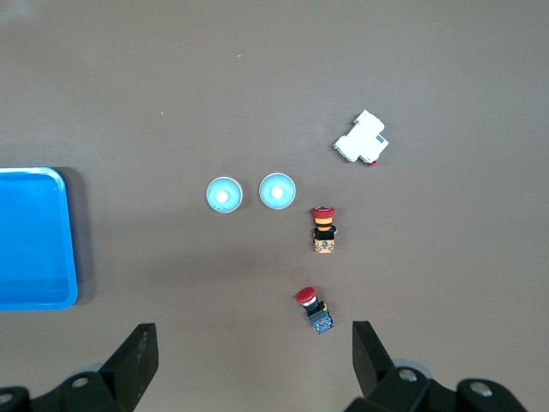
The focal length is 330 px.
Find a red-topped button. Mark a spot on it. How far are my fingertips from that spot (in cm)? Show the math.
Where the fingertips would meet: pixel (254, 328), depth: about 16.4 cm
Red-topped button: pixel (305, 295), depth: about 59.1 cm
Forward = object depth - fingertip depth = 59.1 - 16.4 = 42.7 cm
Right of the fingertips: about 6.3 cm
Down from the fingertips: about 9.7 cm
Distance = sqrt(forward^2 + right^2 + down^2) = sqrt(42.7^2 + 6.3^2 + 9.7^2) = 44.2 cm
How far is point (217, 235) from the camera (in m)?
0.61
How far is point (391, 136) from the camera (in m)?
0.57
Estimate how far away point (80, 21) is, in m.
0.57
